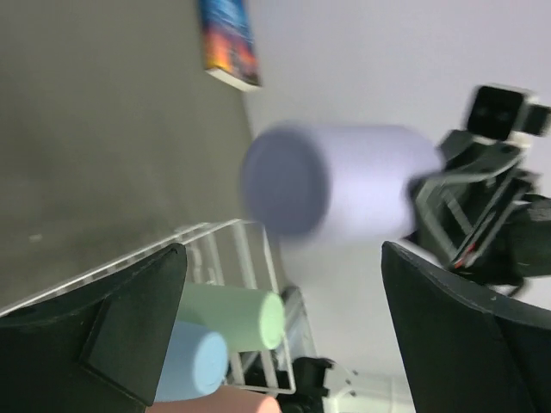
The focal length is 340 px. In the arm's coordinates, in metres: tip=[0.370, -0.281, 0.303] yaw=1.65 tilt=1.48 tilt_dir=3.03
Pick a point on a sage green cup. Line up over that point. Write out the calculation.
Sage green cup: pixel (247, 316)
Going straight down, the gripper lands: left of the picture
Gap right in the picture ~ 0.178 m
Gap up in the picture ~ 0.009 m
Picture right, in the arm's axes = (cos(yaw), sin(yaw)) = (cos(1.65), sin(1.65)) = (-0.079, 0.997)
Picture up, in the arm's axes = (-sin(yaw), cos(yaw)) = (-0.997, -0.079)
Move = gap right * picture right + gap up * picture up = 0.178 * (-0.079, 0.997) + 0.009 * (-0.997, -0.079) = (-0.023, 0.177) m
Target = tip + move = (0.370, -0.281) + (-0.023, 0.177) = (0.347, -0.104) m
Distance to move = sqrt((-0.023)**2 + 0.177**2) = 0.178 m
Lined up already (within 0.02 m)? 0.178 >= 0.02, so no
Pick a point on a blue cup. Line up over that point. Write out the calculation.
Blue cup: pixel (195, 360)
Going straight down, the gripper lands: left of the picture
Gap right in the picture ~ 0.118 m
Gap up in the picture ~ -0.036 m
Picture right, in the arm's axes = (cos(yaw), sin(yaw)) = (cos(1.65), sin(1.65)) = (-0.079, 0.997)
Picture up, in the arm's axes = (-sin(yaw), cos(yaw)) = (-0.997, -0.079)
Move = gap right * picture right + gap up * picture up = 0.118 * (-0.079, 0.997) + (-0.036) * (-0.997, -0.079) = (0.027, 0.120) m
Target = tip + move = (0.370, -0.281) + (0.027, 0.120) = (0.397, -0.161) m
Distance to move = sqrt(0.027**2 + 0.120**2) = 0.123 m
Lined up already (within 0.02 m)? 0.123 >= 0.02, so no
